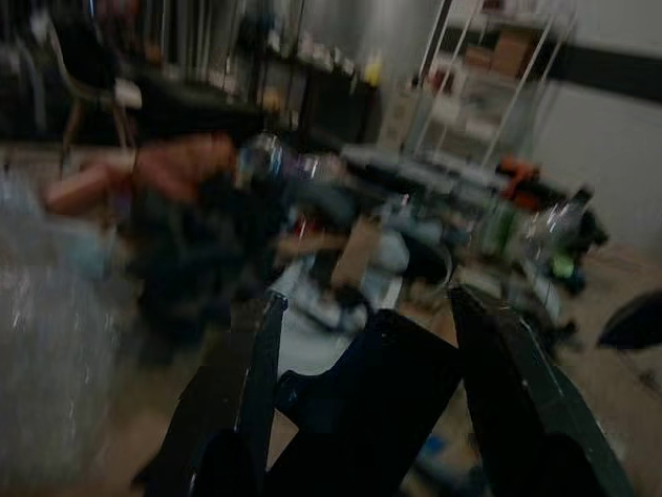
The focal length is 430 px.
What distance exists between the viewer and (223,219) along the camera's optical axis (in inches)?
13.38

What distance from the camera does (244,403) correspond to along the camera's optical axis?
0.071 m

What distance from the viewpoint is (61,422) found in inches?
7.43

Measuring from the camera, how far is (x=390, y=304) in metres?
0.392

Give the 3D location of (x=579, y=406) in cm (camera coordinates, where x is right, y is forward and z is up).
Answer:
(4.1, 6.8, -2.6)

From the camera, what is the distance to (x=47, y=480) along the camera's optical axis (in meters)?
0.179

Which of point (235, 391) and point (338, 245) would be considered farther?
point (338, 245)

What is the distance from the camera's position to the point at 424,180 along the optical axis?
0.626m

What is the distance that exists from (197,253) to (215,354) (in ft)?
0.771

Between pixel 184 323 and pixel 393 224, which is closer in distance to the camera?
pixel 184 323

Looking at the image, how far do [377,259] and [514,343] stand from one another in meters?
0.365

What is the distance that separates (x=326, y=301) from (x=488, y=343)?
0.915ft

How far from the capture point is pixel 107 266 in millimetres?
269

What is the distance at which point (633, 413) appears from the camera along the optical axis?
355mm

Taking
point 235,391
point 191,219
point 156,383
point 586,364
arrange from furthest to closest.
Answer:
1. point 586,364
2. point 191,219
3. point 156,383
4. point 235,391

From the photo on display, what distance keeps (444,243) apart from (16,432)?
41.1 cm

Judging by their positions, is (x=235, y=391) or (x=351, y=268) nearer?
(x=235, y=391)

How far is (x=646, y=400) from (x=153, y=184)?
1.616 ft

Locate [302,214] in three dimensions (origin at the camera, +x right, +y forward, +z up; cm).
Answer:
(-3.5, 52.0, 4.1)

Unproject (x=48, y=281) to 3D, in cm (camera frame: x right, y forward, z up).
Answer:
(-13.0, 19.4, -1.5)

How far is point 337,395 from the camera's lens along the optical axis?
10.0 cm

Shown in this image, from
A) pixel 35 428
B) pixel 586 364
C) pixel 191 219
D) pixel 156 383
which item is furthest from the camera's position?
pixel 586 364

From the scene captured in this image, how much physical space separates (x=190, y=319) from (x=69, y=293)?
0.088 metres
